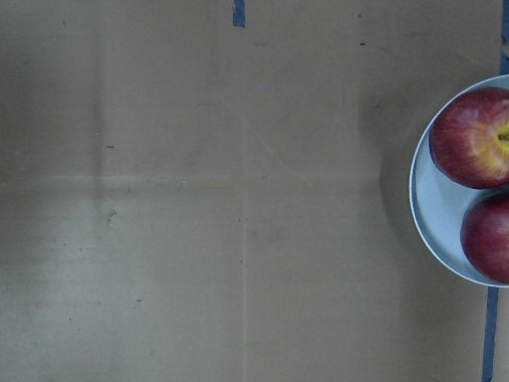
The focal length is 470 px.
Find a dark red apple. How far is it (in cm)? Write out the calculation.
Location: (480, 138)
Opposite edges: (481, 87), (481, 188)
Size in the image = 188 - 87 = 101 px
Physical size: about 7.8 cm
Distance from the camera = focal length * physical size / size in the image = 470 * 7.8 / 101 = 36.3 cm
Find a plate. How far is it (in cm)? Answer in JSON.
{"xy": [440, 202], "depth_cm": 41.4}
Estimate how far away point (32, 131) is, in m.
0.414
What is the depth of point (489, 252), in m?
0.377
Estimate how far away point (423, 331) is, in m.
0.438
